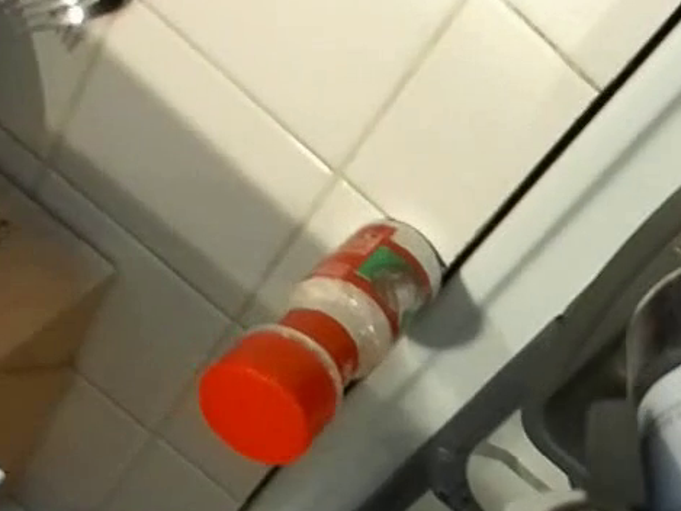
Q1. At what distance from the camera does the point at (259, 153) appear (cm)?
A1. The z-distance from the camera to the point at (259, 153) is 48.3 centimeters.

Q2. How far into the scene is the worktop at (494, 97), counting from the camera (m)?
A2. The distance between the lens and the worktop at (494, 97) is 0.410 meters.

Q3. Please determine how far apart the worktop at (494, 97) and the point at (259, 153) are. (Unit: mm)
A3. Measured in 3D, the distance from the worktop at (494, 97) to the point at (259, 153) is 118 millimeters.

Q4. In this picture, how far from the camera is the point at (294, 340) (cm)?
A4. The camera sees the point at (294, 340) at a depth of 40.1 centimeters.

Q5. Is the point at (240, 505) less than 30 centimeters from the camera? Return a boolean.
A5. False

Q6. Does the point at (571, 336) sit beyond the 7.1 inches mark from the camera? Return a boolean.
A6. True

